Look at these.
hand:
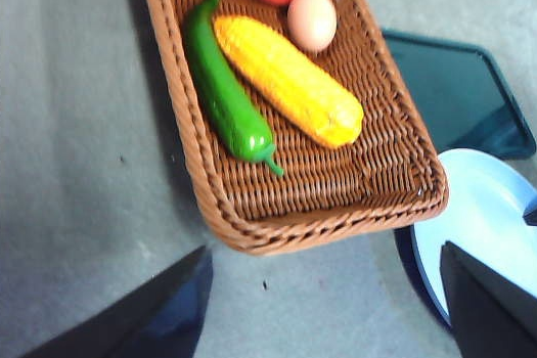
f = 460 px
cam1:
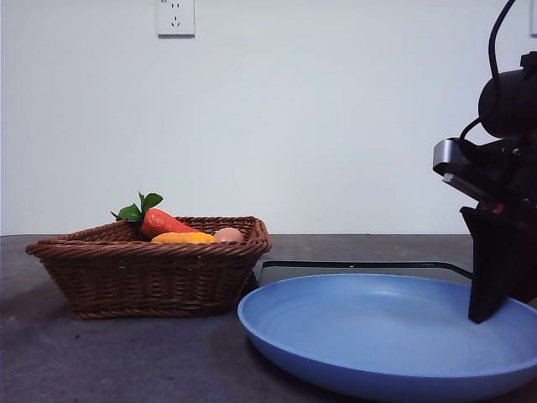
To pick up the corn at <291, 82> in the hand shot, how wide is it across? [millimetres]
approx. 44 mm

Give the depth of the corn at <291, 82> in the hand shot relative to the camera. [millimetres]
approx. 348 mm

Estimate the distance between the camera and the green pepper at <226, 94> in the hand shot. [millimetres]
approx. 320 mm

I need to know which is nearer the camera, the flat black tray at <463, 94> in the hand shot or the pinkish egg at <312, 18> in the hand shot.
the pinkish egg

